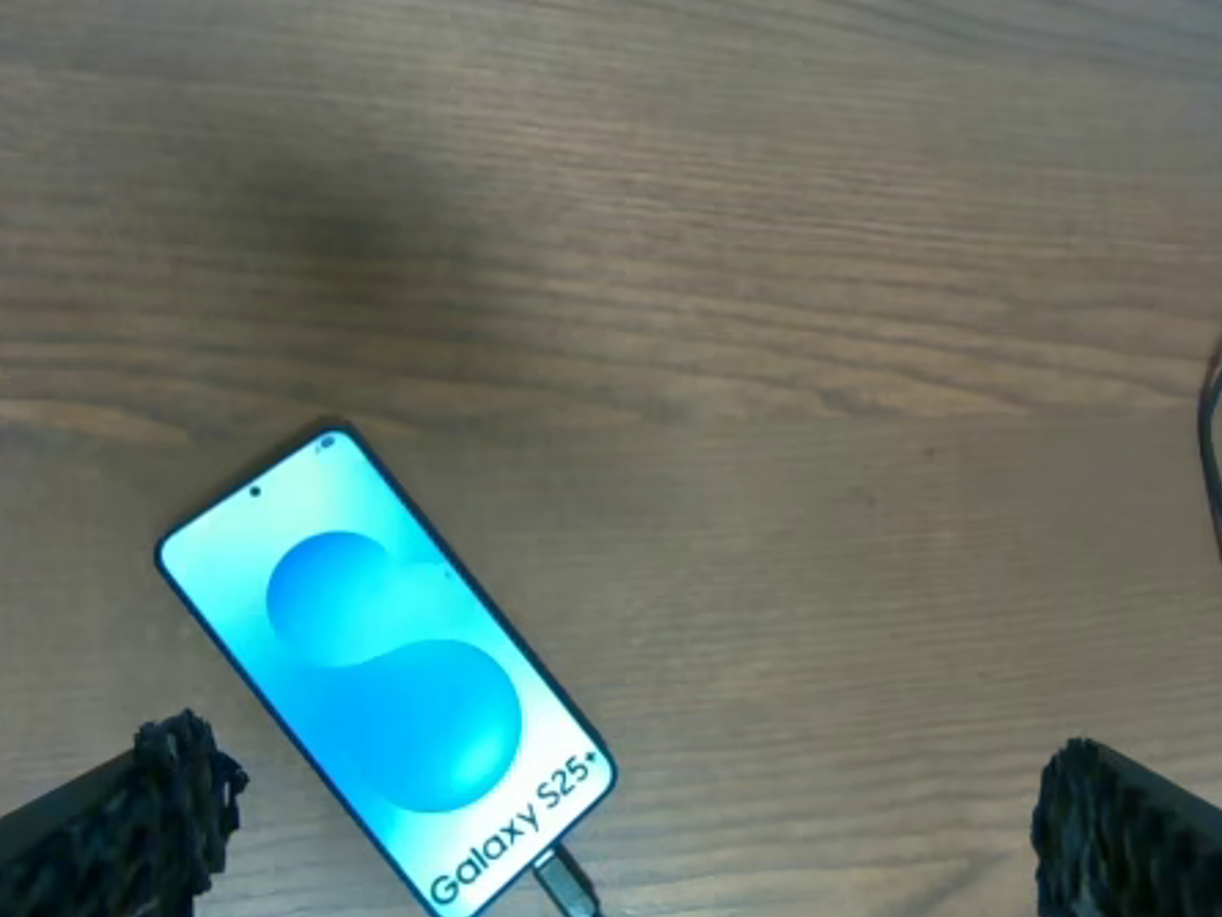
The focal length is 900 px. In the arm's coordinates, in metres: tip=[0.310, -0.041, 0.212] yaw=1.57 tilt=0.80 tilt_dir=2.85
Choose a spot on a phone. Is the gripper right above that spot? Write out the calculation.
Phone: pixel (440, 731)
Going straight down, the gripper lands at: (443, 763)
Error right in the picture: about -0.002 m
Error up in the picture: about 0.010 m
Picture right, in the arm's axes = (cos(yaw), sin(yaw)) = (cos(1.57), sin(1.57)) = (0.001, 1.000)
Picture up, in the arm's axes = (-sin(yaw), cos(yaw)) = (-1.000, 0.001)
Move = error right * picture right + error up * picture up = -0.002 * (0.001, 1.000) + 0.010 * (-1.000, 0.001) = (-0.010, -0.002) m
Goal = tip + move = (0.310, -0.041) + (-0.010, -0.002) = (0.300, -0.043) m
Distance to move = sqrt((-0.010)^2 + (-0.002)^2) = 0.010 m
Lined up (within 0.02 m)? 0.010 < 0.02, so yes
